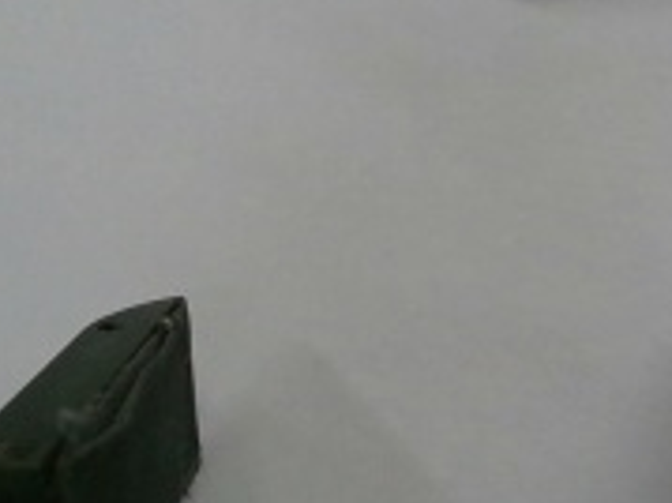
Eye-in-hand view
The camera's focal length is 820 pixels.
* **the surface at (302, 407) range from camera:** 11.2 centimeters
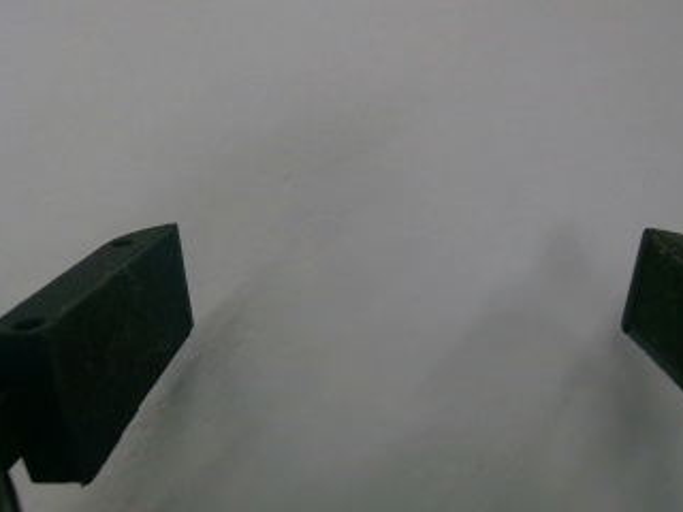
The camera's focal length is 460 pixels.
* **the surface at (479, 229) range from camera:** 11.8 centimeters
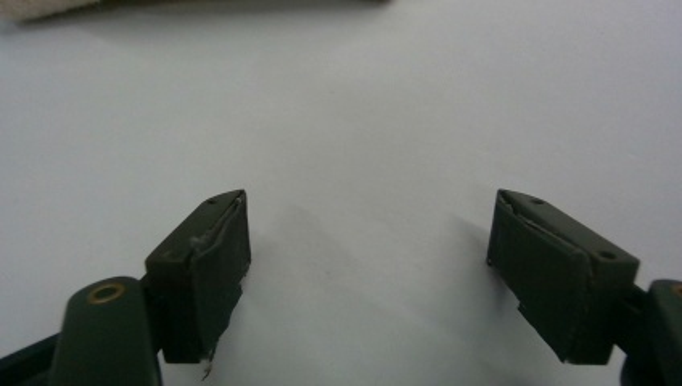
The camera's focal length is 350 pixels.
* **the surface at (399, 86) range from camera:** 14.2 centimeters
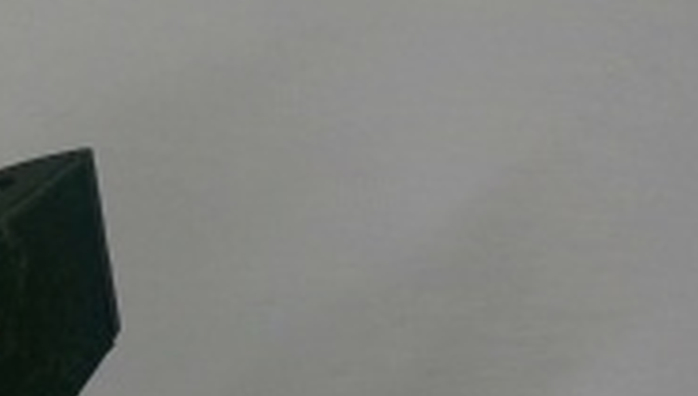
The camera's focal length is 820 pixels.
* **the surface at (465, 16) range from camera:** 23.0 centimeters
